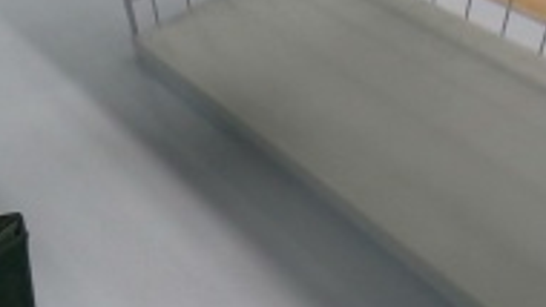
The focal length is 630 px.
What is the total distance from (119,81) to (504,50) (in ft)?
0.73

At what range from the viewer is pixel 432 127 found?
0.31 metres

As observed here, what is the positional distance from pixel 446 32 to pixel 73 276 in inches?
9.61

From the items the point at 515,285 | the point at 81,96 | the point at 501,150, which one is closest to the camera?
the point at 515,285

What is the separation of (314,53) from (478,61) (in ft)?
0.30

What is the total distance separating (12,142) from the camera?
0.34 metres

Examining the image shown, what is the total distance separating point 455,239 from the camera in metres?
0.26

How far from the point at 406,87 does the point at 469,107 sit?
0.114ft

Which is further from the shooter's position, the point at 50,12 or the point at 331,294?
the point at 50,12

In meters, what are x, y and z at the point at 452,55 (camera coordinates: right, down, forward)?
(0.100, -0.054, 0.350)

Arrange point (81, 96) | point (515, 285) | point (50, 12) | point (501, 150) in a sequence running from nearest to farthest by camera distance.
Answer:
point (515, 285), point (501, 150), point (81, 96), point (50, 12)

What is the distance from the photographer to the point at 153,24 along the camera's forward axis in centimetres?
41.0

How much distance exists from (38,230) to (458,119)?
0.21 m

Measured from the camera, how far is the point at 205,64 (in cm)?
35.7

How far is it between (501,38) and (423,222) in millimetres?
146

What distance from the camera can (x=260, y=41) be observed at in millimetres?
371

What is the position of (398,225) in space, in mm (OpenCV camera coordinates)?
(54, 31, 268)

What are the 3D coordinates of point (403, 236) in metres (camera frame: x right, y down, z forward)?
(0.056, 0.036, 0.263)

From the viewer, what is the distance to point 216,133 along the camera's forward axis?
0.34 metres

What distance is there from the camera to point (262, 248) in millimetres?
281

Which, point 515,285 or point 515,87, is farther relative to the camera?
point 515,87

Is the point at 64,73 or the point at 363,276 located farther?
the point at 64,73

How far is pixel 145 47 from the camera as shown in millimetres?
376
